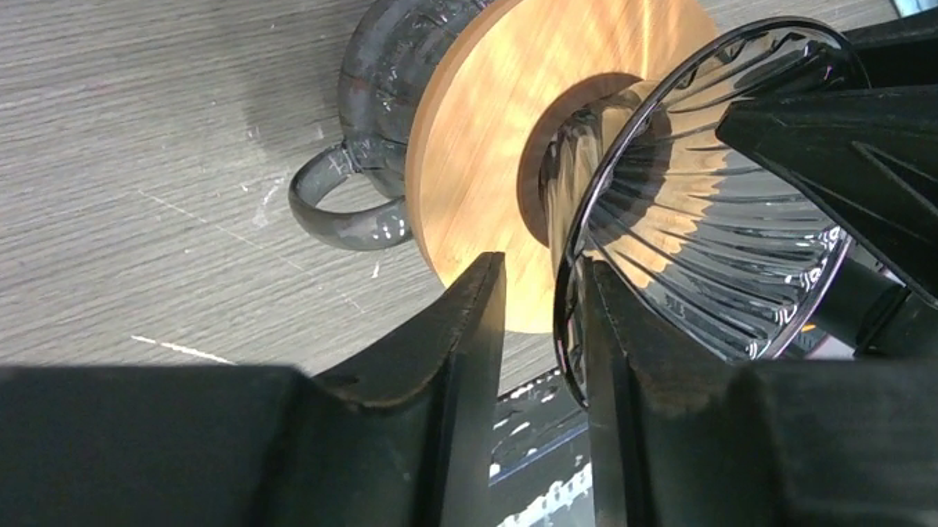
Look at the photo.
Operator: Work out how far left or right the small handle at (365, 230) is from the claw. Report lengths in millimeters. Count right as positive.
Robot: -55
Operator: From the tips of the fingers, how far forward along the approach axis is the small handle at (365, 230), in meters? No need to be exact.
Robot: 0.03
